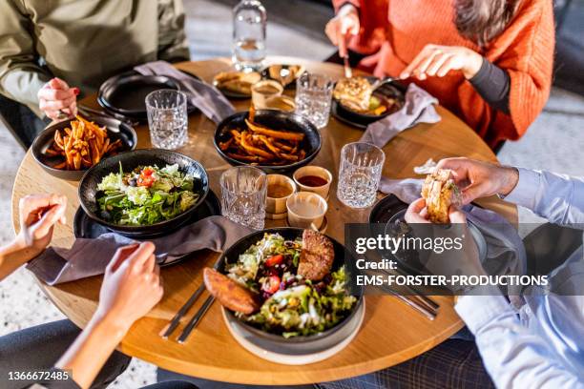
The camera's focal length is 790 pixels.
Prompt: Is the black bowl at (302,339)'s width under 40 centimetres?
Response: Yes

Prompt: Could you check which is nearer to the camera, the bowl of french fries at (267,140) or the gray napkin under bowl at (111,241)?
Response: The gray napkin under bowl

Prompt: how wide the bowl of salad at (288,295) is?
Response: Roughly 23.7 centimetres

